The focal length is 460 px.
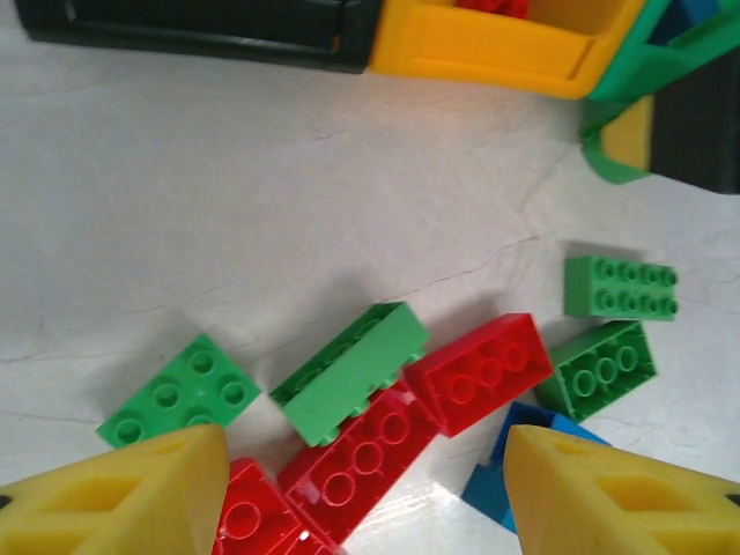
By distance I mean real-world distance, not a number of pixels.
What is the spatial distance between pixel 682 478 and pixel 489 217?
0.183 m

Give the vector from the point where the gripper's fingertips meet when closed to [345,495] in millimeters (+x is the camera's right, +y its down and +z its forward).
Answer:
(-8, 50, 85)

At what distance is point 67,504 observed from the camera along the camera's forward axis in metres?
0.066

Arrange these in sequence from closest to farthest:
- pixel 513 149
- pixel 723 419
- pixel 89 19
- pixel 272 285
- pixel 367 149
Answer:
pixel 89 19 < pixel 272 285 < pixel 367 149 < pixel 513 149 < pixel 723 419

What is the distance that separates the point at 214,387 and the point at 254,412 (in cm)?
3.0

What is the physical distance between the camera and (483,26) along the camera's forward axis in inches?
7.41

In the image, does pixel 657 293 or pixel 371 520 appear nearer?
pixel 371 520

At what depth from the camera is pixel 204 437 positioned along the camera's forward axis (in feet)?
0.270

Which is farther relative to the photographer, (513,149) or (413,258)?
(513,149)

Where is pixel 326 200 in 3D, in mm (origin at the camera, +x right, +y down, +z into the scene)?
(-17, -36, 207)

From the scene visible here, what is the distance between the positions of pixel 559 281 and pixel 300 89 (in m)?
0.170

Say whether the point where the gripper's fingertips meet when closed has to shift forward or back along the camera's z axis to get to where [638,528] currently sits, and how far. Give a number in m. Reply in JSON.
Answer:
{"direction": "back", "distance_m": 0.037}

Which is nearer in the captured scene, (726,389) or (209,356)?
(209,356)

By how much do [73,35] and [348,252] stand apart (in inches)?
5.02

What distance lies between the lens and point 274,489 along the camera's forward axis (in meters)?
0.166

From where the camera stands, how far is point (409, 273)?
0.719 feet

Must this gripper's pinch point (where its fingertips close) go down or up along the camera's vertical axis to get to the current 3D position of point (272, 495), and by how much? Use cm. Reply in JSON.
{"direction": "down", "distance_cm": 4.4}

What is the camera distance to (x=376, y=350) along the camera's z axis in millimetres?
176

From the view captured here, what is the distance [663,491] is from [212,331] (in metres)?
0.159

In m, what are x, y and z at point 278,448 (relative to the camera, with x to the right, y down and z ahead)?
(-0.036, 0.071, 0.190)

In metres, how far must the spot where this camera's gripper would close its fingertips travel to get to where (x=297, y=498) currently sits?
0.094

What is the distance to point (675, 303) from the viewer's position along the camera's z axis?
25.2cm

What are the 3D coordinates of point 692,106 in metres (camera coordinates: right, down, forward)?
(0.141, -0.074, 0.193)

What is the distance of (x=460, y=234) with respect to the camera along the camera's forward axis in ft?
0.758

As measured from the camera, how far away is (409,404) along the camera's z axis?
19.2 cm

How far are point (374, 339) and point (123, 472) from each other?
11.4 cm

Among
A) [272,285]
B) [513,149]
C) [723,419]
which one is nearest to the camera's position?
[272,285]
